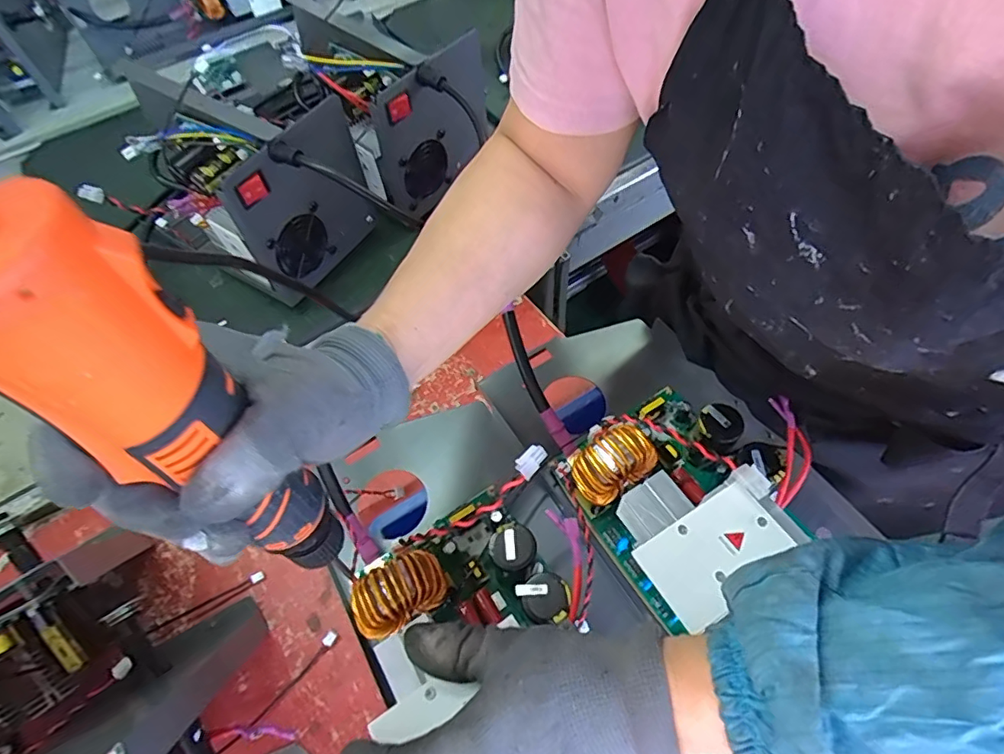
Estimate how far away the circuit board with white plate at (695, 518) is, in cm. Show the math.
Edge pixels: (590, 433), (725, 616)
True span ≈ 15.2 cm
Span in the image = √((725 - 590)² + (616 - 433)²) = 227 px
Focal length ≈ 530 px
Distance = focal length · true span / span in the image = 530 · 15.2 / 227 = 35.5 cm
